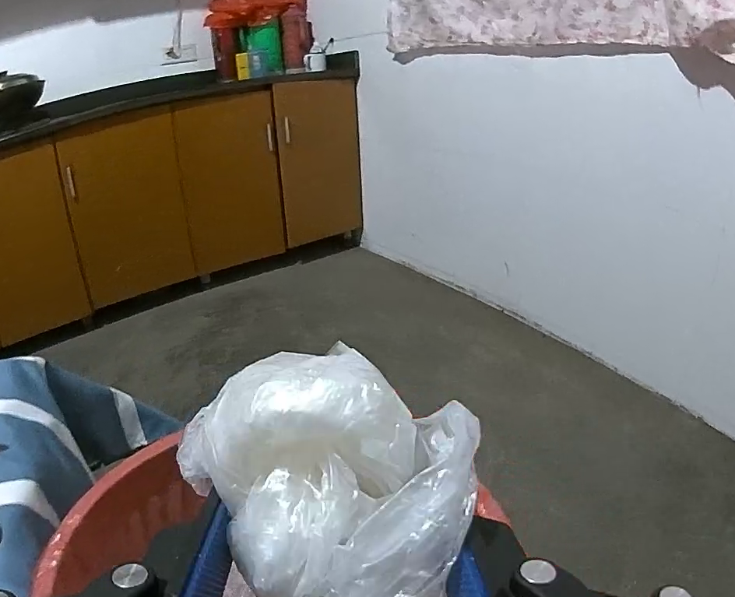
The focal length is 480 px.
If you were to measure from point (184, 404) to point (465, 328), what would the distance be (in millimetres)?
846

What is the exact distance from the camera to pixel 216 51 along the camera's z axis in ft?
6.144

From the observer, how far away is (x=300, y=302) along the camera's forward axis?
1.641 m

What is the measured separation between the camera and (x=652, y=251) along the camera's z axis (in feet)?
3.397

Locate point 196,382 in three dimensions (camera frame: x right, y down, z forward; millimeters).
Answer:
(-461, 221, 1226)

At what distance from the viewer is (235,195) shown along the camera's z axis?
5.560 ft

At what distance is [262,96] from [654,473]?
1663mm

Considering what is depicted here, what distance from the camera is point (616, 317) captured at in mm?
1176

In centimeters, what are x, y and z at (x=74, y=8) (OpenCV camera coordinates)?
(-119.4, -129.8, 148.6)

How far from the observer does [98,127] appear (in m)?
1.317

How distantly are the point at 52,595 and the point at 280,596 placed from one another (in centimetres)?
20.7

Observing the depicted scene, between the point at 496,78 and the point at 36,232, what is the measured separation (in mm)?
1501

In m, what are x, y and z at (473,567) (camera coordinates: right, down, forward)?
(0.020, 0.048, 0.075)

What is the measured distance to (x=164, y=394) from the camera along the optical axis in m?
1.182

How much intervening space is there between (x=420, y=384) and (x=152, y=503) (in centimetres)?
95.3

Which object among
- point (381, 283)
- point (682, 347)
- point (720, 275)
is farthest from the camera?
point (381, 283)

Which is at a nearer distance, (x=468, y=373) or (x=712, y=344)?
(x=712, y=344)

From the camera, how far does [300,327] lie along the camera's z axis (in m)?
1.488

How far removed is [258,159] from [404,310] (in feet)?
2.527

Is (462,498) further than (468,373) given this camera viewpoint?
No

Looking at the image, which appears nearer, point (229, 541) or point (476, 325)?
point (229, 541)

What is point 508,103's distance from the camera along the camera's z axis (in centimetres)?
126.7

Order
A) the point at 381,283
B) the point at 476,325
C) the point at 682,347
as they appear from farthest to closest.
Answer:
the point at 381,283 > the point at 476,325 > the point at 682,347
